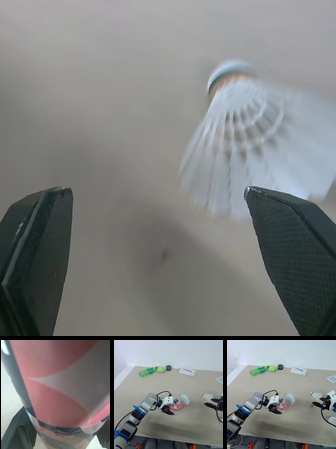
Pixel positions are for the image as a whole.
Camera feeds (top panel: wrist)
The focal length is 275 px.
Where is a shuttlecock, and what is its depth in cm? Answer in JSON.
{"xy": [264, 154], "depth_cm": 14.9}
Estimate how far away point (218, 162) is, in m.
0.14
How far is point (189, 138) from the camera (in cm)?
15.2
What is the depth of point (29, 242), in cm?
6.3
